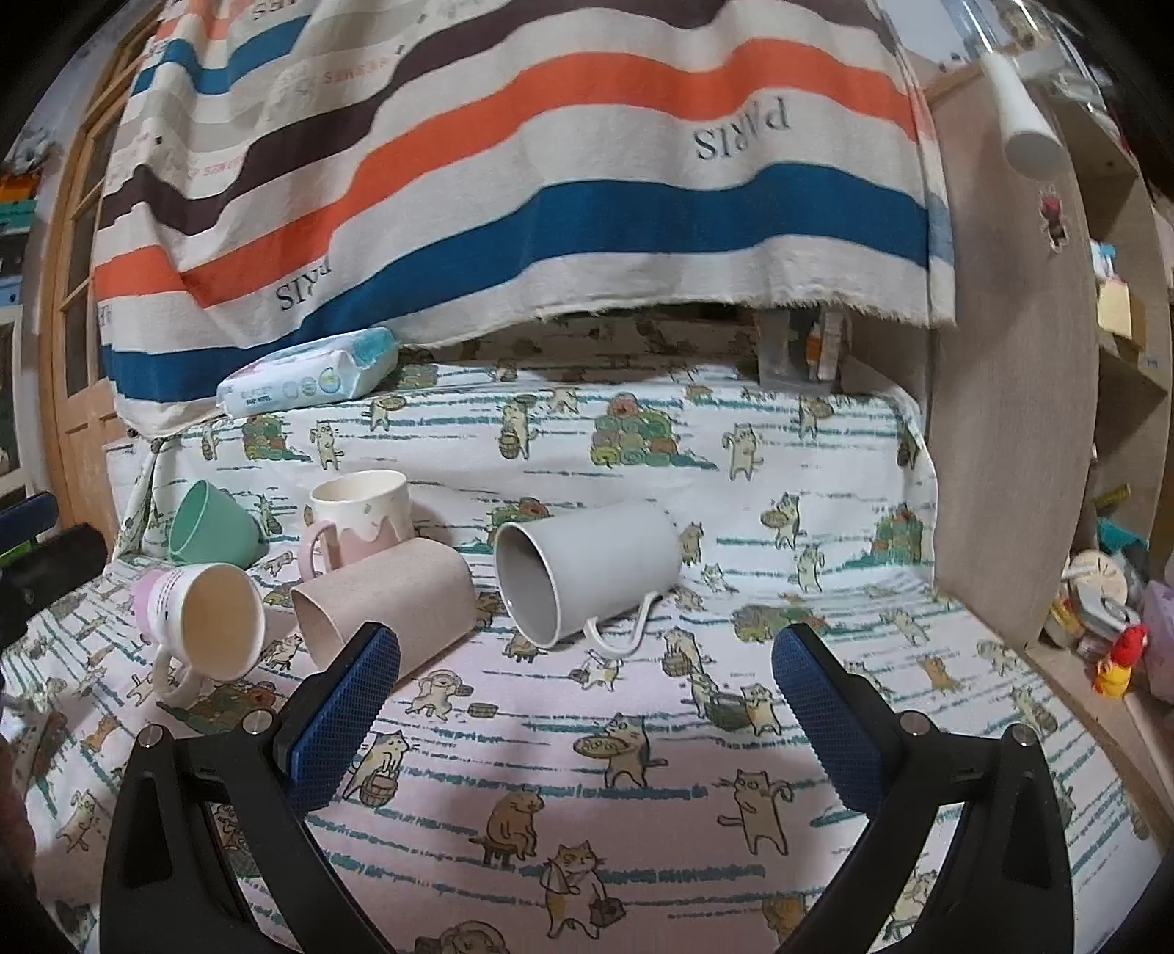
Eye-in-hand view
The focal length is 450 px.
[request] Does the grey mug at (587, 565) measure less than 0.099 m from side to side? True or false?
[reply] false
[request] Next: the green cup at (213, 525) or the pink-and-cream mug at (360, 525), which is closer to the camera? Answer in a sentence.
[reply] Of the green cup at (213, 525) and the pink-and-cream mug at (360, 525), the one in front from the camera's view is the pink-and-cream mug.
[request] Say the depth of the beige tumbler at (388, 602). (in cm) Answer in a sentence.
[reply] The estimated depth of the beige tumbler at (388, 602) from the camera is 22.8 cm.
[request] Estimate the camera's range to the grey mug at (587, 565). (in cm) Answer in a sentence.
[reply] From where the picture was taken, the grey mug at (587, 565) is about 26.5 cm away.
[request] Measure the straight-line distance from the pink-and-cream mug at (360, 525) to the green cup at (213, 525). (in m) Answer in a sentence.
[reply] The real-world distance between the pink-and-cream mug at (360, 525) and the green cup at (213, 525) is approximately 0.228 m.
